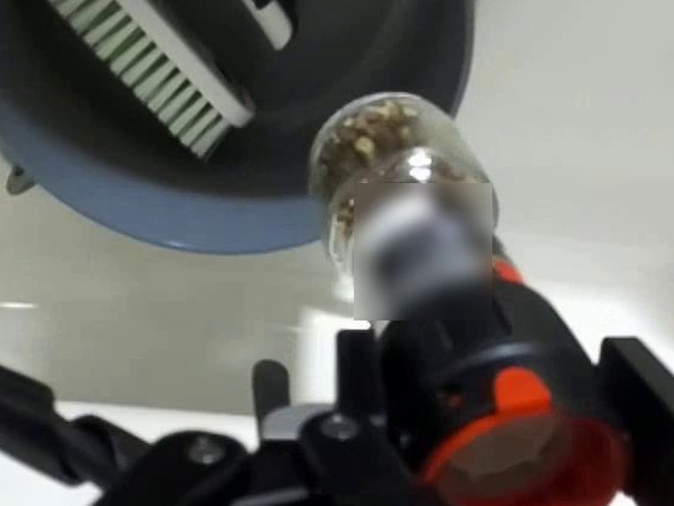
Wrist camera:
What is the distance between the camera and pixel (346, 31) (mm)?
Answer:
364
depth from camera for pixel (307, 306)
[mm]
Answer:
504
Is distance camera to pixel (673, 137) smaller than 630 millimetres? True or false?
Answer:
True.
